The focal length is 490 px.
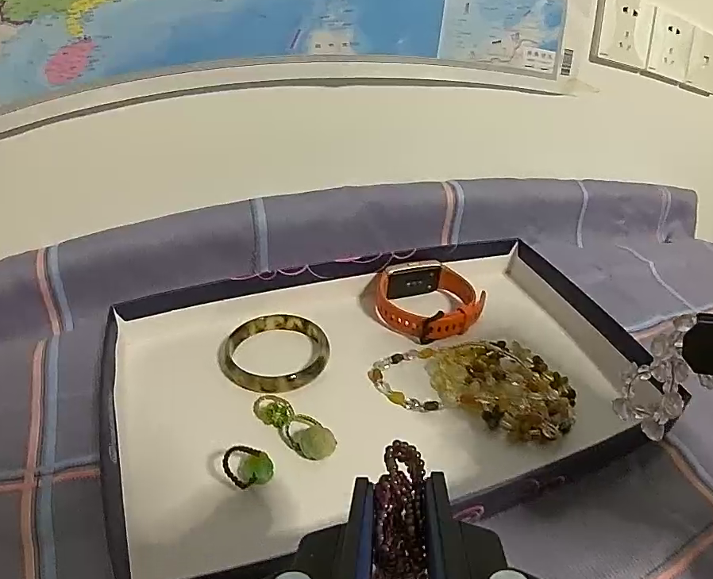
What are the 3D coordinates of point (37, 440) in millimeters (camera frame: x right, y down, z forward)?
(-178, 74, 217)

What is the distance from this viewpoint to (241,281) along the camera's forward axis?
303 mm

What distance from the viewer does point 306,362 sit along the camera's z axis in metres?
0.280

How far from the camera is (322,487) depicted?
210 millimetres

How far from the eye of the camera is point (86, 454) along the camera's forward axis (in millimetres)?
214

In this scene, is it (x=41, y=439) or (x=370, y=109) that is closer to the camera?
(x=41, y=439)

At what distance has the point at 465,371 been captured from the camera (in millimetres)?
266

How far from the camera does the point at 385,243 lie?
1.353 feet

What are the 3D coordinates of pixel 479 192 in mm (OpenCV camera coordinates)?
(111, -92, 433)

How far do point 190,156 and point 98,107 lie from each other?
0.270ft

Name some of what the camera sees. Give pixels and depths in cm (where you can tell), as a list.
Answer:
- tray [117, 458]: 19.4 cm
- dark purple beaded bracelet [398, 522]
- amber-green bangle [276, 353]
- orange watch [429, 303]

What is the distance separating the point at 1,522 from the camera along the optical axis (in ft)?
0.562

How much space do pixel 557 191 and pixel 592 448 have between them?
1.101ft

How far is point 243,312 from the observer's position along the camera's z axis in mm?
307

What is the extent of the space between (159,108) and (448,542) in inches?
13.21

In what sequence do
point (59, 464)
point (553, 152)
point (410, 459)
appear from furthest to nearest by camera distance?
point (553, 152), point (59, 464), point (410, 459)

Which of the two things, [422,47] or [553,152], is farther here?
[553,152]

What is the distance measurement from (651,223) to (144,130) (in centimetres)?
56.9
